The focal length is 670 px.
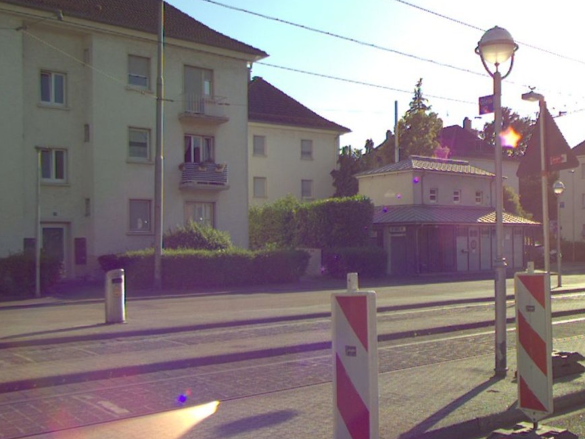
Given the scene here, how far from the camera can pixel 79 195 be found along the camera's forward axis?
90.2 feet

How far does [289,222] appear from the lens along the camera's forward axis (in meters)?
34.8

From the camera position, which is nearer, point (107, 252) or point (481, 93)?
point (481, 93)

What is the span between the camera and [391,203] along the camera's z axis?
3626 cm

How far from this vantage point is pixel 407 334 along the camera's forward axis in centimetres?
1129

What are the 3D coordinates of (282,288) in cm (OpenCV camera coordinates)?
(-35, 248, 2511)

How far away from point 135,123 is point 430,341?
2060cm

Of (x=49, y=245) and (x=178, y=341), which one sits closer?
(x=178, y=341)

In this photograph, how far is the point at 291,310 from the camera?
15.6 meters

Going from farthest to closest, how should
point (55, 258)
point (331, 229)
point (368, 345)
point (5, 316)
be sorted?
point (331, 229) > point (55, 258) > point (5, 316) > point (368, 345)

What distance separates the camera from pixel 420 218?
31869mm

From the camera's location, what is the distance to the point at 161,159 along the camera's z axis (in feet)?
79.5

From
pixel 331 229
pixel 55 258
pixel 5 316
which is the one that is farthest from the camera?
pixel 331 229

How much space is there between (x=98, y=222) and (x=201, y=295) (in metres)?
7.64

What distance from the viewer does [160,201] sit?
24.2 meters

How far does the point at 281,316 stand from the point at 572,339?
681cm

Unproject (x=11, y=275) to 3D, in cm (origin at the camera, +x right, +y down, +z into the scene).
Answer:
(-971, 190, 2423)

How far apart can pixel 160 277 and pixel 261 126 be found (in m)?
26.2

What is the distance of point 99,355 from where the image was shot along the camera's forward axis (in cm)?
951

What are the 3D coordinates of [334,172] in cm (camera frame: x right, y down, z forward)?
(319, -335, 4998)

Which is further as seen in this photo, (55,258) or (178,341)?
(55,258)

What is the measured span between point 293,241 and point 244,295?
12.8 meters

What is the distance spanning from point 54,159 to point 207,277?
9090 mm
